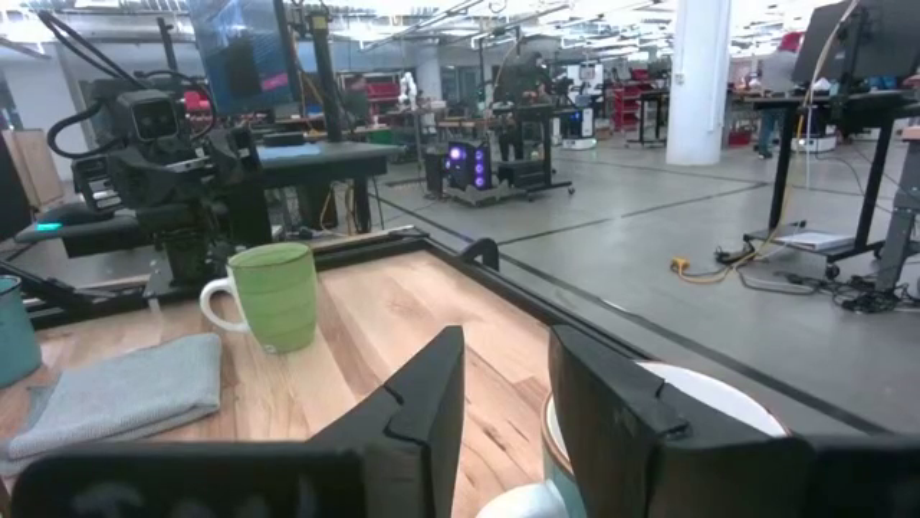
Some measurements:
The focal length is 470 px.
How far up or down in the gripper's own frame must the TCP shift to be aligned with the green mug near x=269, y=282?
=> 12.8 centimeters down
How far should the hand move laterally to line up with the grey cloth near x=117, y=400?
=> 31.4 centimeters to the left
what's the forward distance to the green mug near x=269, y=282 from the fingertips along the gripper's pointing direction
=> 33.5 centimeters
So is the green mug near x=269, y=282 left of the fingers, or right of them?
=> left
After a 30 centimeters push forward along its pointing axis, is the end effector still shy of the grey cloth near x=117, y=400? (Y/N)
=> N
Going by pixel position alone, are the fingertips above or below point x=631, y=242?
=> below
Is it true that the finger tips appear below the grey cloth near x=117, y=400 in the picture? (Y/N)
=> N
